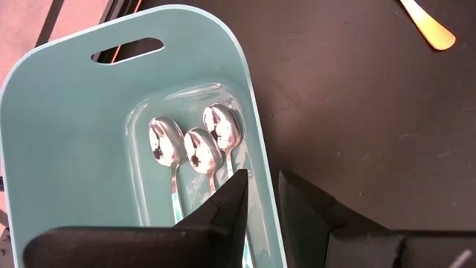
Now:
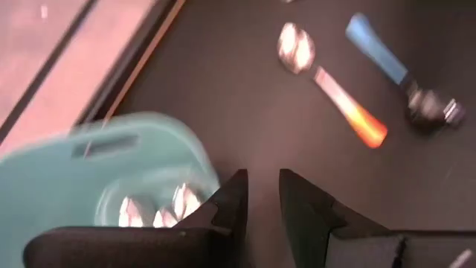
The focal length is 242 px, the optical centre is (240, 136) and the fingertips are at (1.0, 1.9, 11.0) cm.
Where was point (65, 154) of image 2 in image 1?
[79, 57]
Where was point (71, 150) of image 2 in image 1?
[86, 51]
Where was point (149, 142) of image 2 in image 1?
[176, 42]
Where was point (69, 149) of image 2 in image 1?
[84, 50]
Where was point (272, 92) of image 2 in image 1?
out of view
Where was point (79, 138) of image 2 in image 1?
[92, 31]
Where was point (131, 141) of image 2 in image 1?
[156, 42]
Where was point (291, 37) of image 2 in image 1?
out of view
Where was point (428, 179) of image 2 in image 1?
out of view
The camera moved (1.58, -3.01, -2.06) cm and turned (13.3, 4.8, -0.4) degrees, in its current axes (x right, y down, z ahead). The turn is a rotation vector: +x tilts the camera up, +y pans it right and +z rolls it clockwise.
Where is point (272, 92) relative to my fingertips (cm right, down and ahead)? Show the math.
In image 1: out of view, so can't triangulate
Depth by eye ≈ 29.4 cm
Right of the camera = (x - centre x) × depth / focal length = (272 - 240) × 29.4 / 242 = 3.9 cm
Down from the camera = (y - centre y) × depth / focal length = (92 - 136) × 29.4 / 242 = -5.3 cm
Offset = (right, down, depth) - fingertips = (3.9, -5.3, 29.4) - (1.0, 1.9, 11.0) = (2.9, -7.2, 18.4) cm
If I closed now, would that point be between the fingertips? no
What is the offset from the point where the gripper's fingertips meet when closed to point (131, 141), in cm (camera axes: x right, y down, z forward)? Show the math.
In image 1: (156, 42)
Lens distortion: small
Corrected for the turn = (156, 42) rotated by (-13.3, -4.8, 0.4) degrees = (139, 100)
Parallax in y = 100 - 141 = -41 px
Pixels from centre = 100 - 136 = -36 px
Depth = (focal length × move down - pixels from centre × move ahead) / parallax = (242 × (-3.01) - (-36) × (-2.06)) / (-41) = (-728.42 - 74.16) / (-41) = -802.58 / (-41) = 19.6 cm
Right of the camera = (x - centre x) × depth / focal length = (131 - 240) × 19.6 / 242 = -8.8 cm
Down from the camera = (y - centre y) × depth / focal length = (141 - 136) × 19.6 / 242 = 0.4 cm
Offset = (right, down, depth) - fingertips = (-8.8, 0.4, 19.6) - (1.0, 1.9, 11.0) = (-9.8, -1.5, 8.6) cm
If I closed now, would that point be between the fingertips? no
